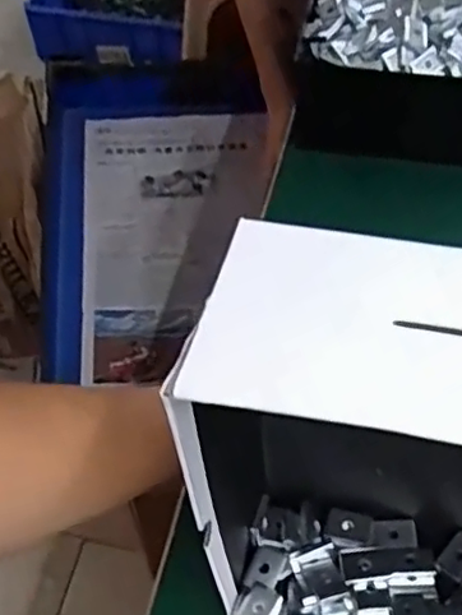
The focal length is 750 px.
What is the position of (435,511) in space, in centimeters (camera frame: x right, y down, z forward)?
(12.7, 12.6, 45.1)

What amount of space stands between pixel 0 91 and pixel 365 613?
105.5 centimetres

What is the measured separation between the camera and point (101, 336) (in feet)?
3.387

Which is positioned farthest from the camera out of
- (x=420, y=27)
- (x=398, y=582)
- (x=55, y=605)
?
(x=55, y=605)

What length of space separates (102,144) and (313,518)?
0.908m

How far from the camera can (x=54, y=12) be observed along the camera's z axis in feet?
5.713

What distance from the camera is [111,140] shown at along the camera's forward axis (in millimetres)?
1242

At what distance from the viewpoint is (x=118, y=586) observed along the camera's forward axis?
1.113 m

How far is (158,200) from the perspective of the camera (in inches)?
44.84

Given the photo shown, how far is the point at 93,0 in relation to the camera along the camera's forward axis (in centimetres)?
193.2

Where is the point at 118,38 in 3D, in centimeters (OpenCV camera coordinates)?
(-25.0, -58.9, 177.4)

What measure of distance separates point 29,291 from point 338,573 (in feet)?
3.255

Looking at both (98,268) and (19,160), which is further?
(19,160)

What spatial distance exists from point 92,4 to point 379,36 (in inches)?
56.24

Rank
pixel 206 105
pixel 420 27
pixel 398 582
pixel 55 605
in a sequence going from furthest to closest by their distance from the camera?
1. pixel 206 105
2. pixel 55 605
3. pixel 420 27
4. pixel 398 582

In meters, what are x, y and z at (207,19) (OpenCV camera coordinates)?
(-0.042, -0.526, 1.481)

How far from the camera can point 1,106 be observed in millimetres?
1242

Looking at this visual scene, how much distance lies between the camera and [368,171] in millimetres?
675

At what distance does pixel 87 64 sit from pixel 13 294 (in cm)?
39.5

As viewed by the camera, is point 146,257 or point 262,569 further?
point 146,257

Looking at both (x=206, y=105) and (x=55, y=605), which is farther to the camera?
(x=206, y=105)

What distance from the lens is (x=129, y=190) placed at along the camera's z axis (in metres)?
1.155

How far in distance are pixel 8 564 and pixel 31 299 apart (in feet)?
1.501
